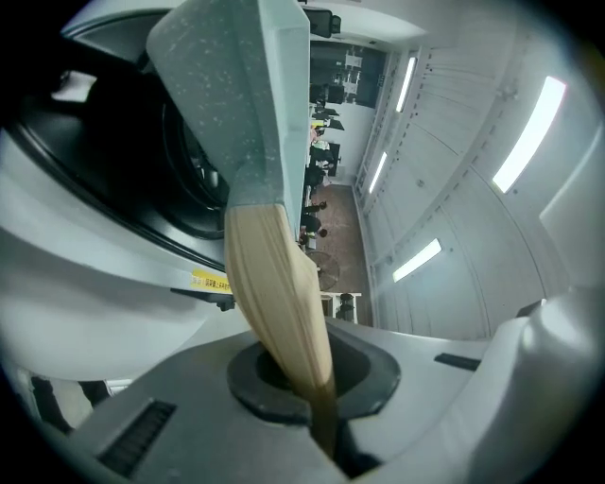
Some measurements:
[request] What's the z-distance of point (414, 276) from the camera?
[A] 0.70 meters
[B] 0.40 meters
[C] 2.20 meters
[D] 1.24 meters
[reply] C
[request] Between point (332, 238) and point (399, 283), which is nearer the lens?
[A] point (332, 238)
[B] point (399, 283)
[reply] B
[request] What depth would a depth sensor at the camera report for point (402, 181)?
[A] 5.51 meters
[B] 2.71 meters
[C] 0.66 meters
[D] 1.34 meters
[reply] B
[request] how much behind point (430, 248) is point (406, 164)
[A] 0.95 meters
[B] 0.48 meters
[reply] A
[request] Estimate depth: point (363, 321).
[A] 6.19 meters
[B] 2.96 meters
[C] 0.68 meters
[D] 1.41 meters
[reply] B
